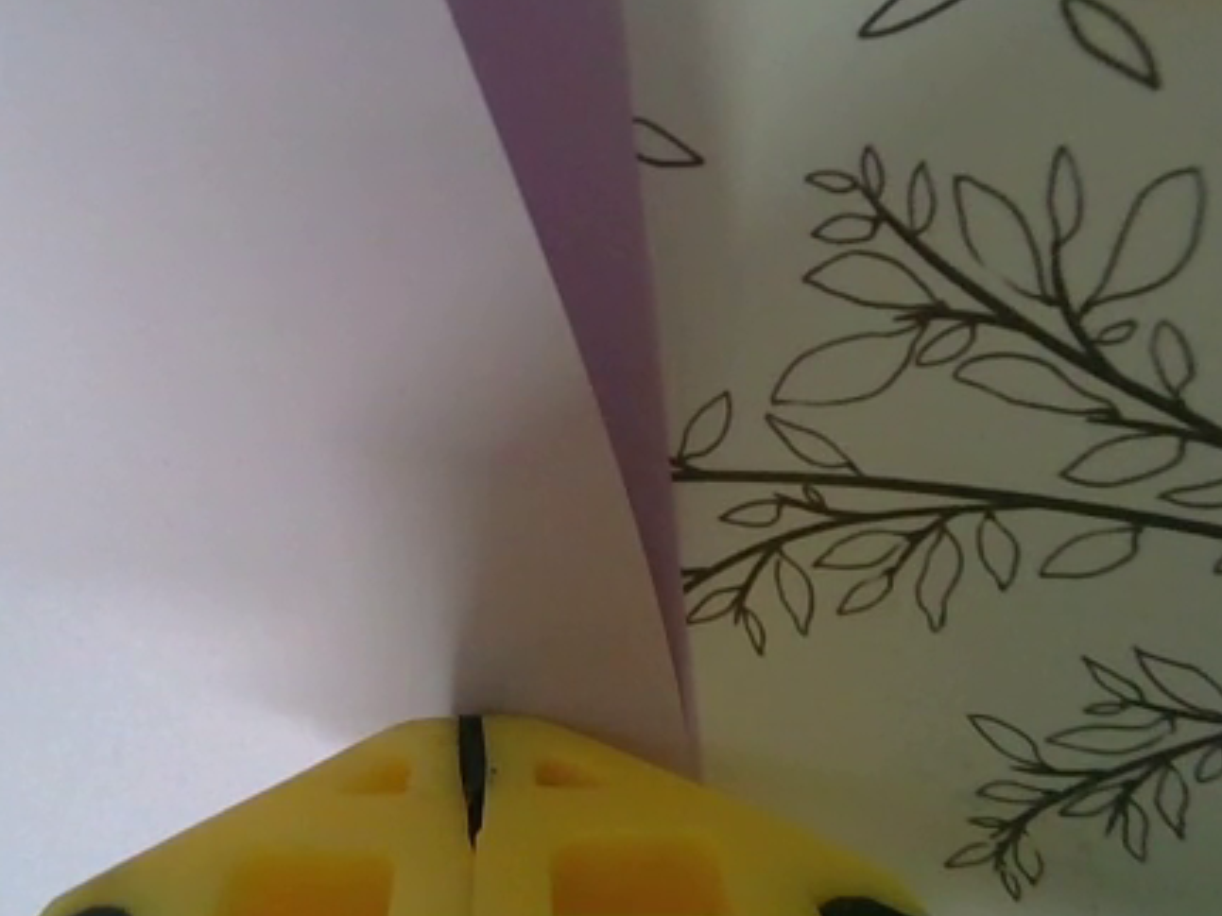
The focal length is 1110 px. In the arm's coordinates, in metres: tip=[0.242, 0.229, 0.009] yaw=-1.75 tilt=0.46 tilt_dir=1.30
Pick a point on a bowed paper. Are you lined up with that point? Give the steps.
Bowed paper: pixel (111, 296)
Where the gripper would land: (479, 763)
Offset right in the image ≈ -0.030 m
Offset up in the image ≈ 0.039 m
Image right, in the arm's axes = (cos(yaw), sin(yaw)) = (cos(-1.75), sin(-1.75)) = (-0.178, -0.984)
Image up, in the arm's axes = (-sin(yaw), cos(yaw)) = (0.984, -0.178)
Move = offset right × image right + offset up × image up = -0.030 × (-0.178, -0.984) + 0.039 × (0.984, -0.178) = (0.044, 0.023) m
New position = tip + move = (0.242, 0.229) + (0.044, 0.023) = (0.286, 0.252) m
Distance to move = √(0.044² + 0.023²) = 0.050 m
Lined up (within 0.02 m)? 0.050 ≥ 0.02, so no
